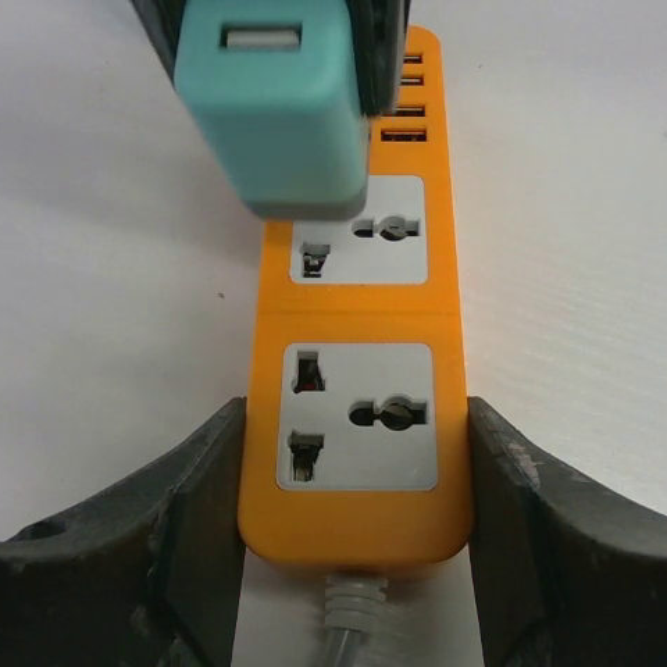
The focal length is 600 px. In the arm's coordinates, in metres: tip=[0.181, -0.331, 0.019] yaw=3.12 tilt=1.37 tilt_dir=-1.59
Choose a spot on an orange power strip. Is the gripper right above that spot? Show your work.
Orange power strip: at (353, 317)
Spot straight below the gripper: (360, 410)
Offset right in the picture: about -0.001 m
Offset up in the picture: about 0.015 m
Picture right, in the arm's axes = (cos(yaw), sin(yaw)) = (cos(3.12), sin(3.12)) = (-1.000, 0.022)
Picture up, in the arm's axes = (-sin(yaw), cos(yaw)) = (-0.022, -1.000)
Move = offset right * picture right + offset up * picture up = -0.001 * (-1.000, 0.022) + 0.015 * (-0.022, -1.000) = (0.001, -0.015) m
Target = tip + move = (0.181, -0.331) + (0.001, -0.015) = (0.182, -0.346) m
Length of the move = sqrt(0.001^2 + (-0.015)^2) = 0.015 m
Lined up (within 0.02 m)? 0.015 < 0.02, so yes
